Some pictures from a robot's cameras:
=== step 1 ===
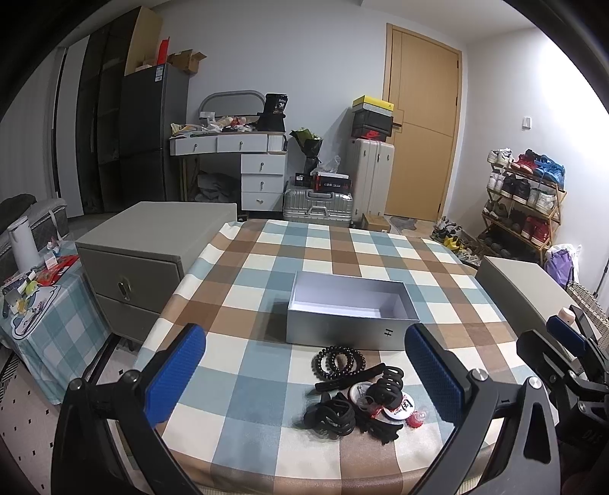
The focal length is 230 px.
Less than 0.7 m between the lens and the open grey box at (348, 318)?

Yes.

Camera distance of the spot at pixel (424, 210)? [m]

2.334

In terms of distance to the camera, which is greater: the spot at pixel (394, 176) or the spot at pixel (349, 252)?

spot at pixel (394, 176)

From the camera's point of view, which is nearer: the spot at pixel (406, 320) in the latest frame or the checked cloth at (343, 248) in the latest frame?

spot at pixel (406, 320) in the latest frame

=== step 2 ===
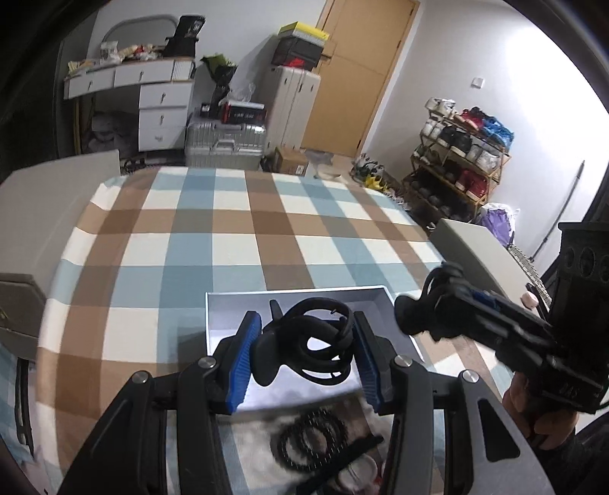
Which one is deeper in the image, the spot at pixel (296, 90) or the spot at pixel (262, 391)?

spot at pixel (296, 90)

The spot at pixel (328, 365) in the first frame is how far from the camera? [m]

0.289

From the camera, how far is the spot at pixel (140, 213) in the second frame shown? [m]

0.300

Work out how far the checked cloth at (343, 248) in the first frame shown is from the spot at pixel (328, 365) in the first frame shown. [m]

0.363

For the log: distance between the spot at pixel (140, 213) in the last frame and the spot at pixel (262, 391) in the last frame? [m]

0.317

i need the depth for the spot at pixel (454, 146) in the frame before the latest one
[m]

1.936

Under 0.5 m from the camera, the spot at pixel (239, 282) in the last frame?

Yes.

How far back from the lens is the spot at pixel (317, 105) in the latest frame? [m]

1.821

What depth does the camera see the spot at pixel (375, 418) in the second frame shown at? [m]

0.190

